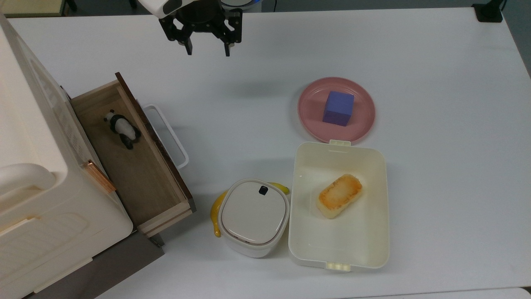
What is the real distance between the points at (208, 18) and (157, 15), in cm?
9.4
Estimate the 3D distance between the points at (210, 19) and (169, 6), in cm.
8.8
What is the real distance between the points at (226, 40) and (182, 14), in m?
0.107
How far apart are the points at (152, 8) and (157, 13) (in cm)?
1.0
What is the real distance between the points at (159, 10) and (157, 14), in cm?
0.7
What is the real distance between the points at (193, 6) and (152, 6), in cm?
7.2
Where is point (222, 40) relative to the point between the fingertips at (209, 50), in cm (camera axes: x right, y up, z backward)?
3.2, 0.5, 5.2
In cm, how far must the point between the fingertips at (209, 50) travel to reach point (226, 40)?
6.5
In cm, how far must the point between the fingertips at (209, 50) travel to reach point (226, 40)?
6.5
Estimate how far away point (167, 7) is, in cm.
51.7
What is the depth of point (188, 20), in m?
0.587
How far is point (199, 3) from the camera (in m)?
0.553
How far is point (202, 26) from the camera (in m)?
0.637
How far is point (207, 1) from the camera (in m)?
0.556
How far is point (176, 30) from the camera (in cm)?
67.2
